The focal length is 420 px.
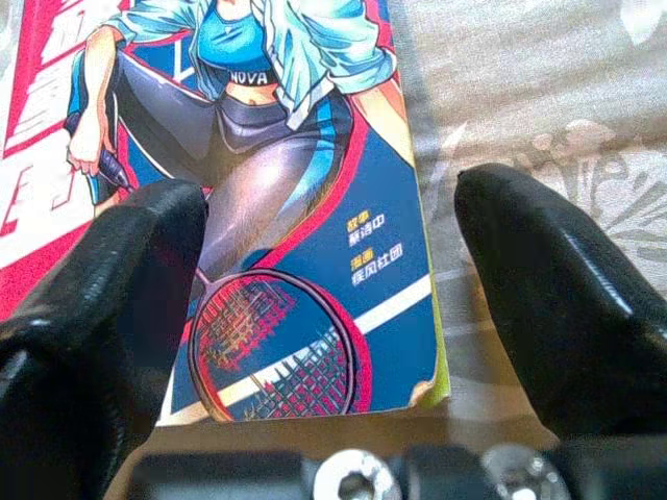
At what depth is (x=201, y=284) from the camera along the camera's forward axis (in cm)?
11.2

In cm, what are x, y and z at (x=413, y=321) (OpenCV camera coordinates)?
(1.8, 1.7, 9.1)

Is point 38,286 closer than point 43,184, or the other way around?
point 38,286

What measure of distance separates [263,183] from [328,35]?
2.02 inches

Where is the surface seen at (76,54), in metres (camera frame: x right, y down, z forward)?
(-0.093, -0.070, 0.154)

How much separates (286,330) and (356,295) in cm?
2.0

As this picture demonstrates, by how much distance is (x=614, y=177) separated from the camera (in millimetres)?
103

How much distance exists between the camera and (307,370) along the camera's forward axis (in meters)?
0.10

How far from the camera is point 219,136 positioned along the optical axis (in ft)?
0.41

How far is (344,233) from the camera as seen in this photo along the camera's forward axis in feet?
0.34

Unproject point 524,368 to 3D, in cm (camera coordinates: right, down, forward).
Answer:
(3.6, 2.3, 7.7)

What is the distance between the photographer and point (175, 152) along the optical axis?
128 millimetres

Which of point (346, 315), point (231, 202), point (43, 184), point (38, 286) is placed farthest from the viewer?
point (43, 184)

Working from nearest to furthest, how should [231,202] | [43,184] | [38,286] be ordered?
[38,286]
[231,202]
[43,184]

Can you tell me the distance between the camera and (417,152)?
0.12 m

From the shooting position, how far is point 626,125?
105 millimetres

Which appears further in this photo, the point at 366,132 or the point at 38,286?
the point at 366,132

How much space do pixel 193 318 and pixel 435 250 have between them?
66 millimetres

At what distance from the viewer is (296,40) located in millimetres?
129

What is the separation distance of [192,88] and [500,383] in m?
0.12

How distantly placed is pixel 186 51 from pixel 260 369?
0.11 meters

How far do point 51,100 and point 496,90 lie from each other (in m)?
0.15

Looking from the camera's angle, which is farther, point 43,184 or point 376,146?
point 43,184
